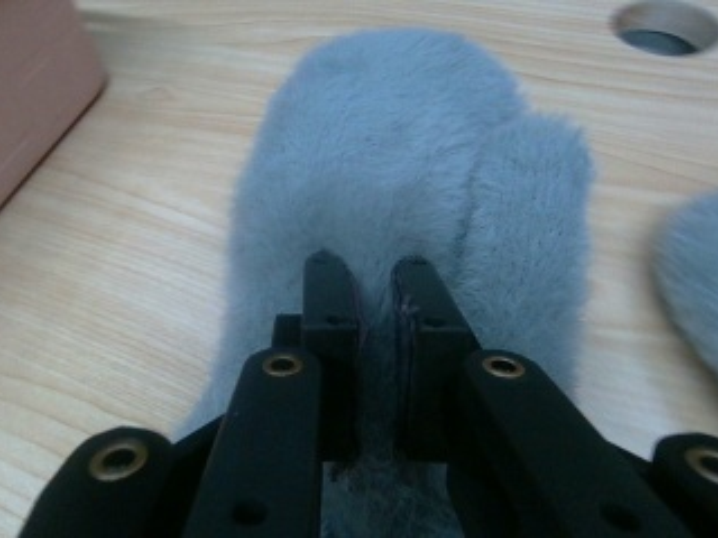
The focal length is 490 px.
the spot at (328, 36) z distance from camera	27.2 cm
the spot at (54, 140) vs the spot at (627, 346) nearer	the spot at (627, 346)
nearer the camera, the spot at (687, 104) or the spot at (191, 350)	the spot at (191, 350)
